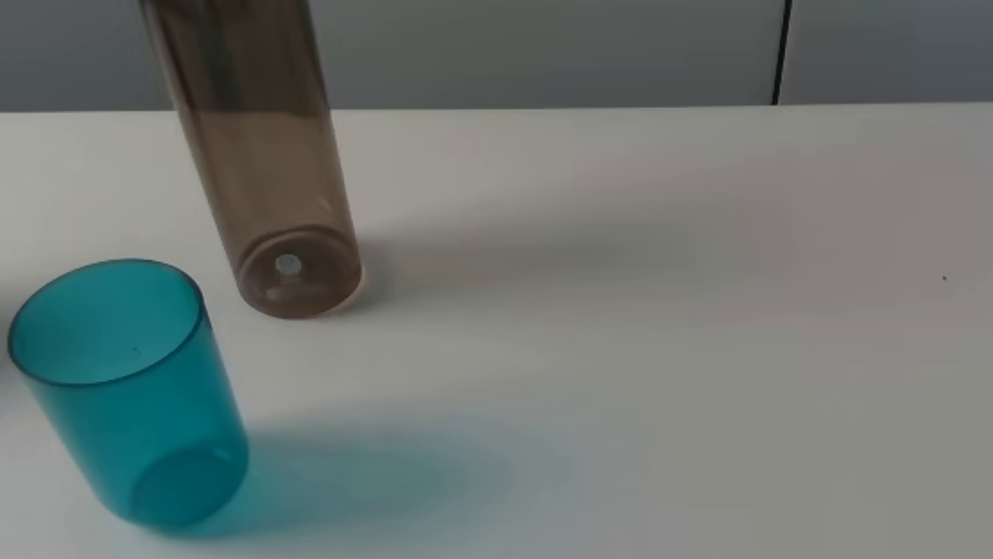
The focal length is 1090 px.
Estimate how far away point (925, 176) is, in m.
0.600
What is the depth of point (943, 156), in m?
0.612
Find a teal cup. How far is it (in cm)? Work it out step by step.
Pixel: (113, 348)
Edge pixels: (74, 272), (218, 507)
Apparent size = sqrt((218 - 74)^2 + (507 - 272)^2) = 276 px
Real size ≈ 10.6 cm
Distance from the camera = focal length * real size / apparent size = 1090 * 10.6 / 276 = 41.9 cm
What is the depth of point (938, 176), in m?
0.600
